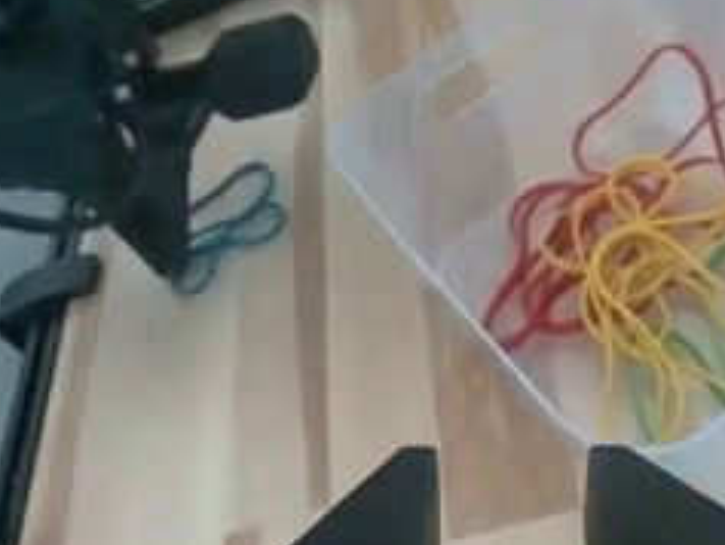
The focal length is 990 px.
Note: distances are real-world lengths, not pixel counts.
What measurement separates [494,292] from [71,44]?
18.7 cm

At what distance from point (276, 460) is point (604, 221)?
15.9 centimetres

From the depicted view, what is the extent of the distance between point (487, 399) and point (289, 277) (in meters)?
0.126

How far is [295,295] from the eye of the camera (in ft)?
1.451

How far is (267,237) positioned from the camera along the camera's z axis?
0.474 meters

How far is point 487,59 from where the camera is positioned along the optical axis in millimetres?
479

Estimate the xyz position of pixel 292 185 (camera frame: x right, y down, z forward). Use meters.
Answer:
(-0.034, -0.042, 0.494)

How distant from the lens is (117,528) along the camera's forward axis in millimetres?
398

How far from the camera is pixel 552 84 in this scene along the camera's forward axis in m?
0.462

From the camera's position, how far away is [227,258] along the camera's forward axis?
0.477 m

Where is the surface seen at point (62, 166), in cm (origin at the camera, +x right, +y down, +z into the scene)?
(-11.3, -3.9, 38.4)

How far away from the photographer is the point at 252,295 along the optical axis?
0.454 meters

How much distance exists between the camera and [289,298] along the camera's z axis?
0.442 metres

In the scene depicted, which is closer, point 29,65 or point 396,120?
point 29,65

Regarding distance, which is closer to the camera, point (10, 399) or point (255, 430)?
point (255, 430)

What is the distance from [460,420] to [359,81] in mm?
231

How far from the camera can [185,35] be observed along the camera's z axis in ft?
2.099

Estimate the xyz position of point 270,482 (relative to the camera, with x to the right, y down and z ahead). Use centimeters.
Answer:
(-3.5, 8.0, 38.1)

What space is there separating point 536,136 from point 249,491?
0.650 ft

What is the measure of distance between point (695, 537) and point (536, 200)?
340mm
